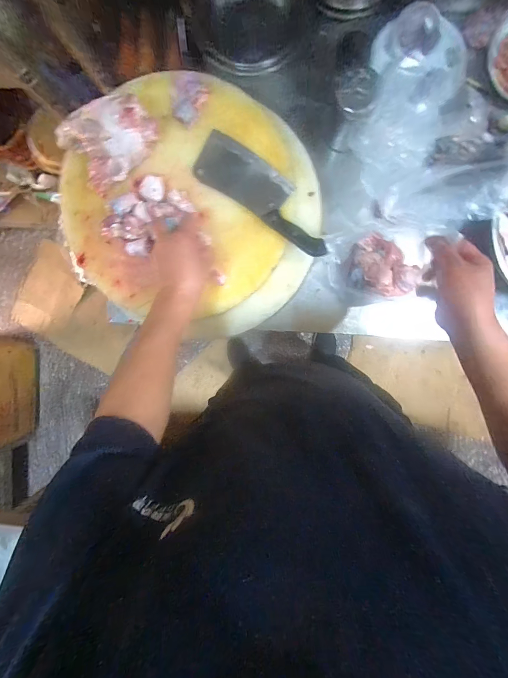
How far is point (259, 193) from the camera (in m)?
0.506
